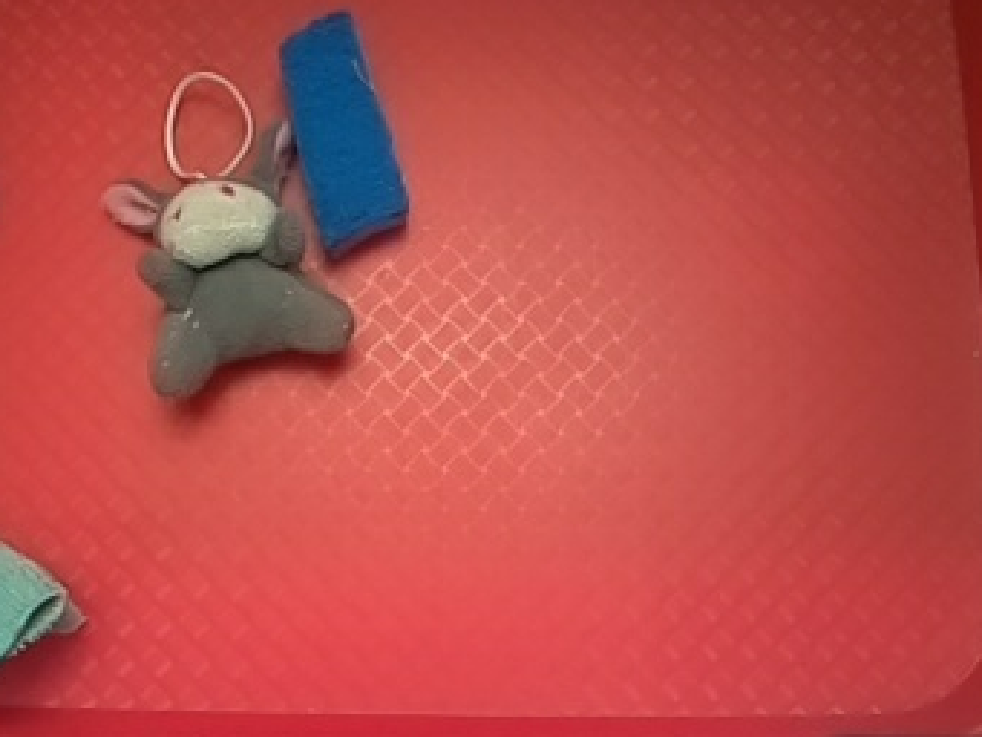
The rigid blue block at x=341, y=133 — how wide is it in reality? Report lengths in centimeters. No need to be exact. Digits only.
3
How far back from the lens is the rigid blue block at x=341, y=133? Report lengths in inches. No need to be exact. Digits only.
12
